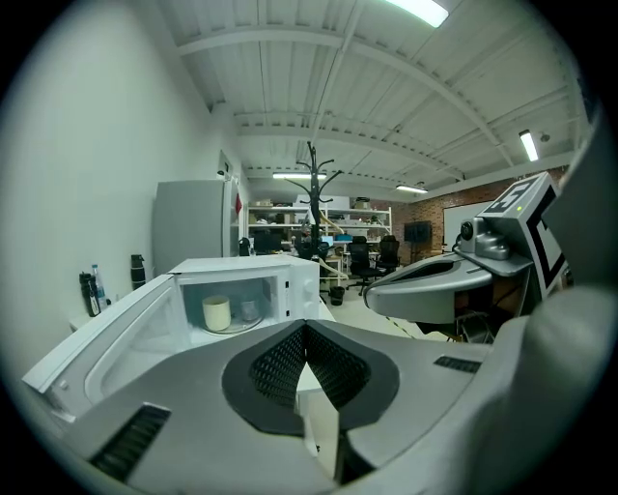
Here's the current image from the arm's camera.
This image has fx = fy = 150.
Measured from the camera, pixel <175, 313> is 25.8 centimetres away.
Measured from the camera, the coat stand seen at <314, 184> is 93.3 centimetres away.
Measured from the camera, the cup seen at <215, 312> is 37.4 centimetres away.
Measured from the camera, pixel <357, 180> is 391.5 centimetres away.
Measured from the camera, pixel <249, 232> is 364.4 centimetres away.
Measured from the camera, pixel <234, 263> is 45.2 centimetres away.
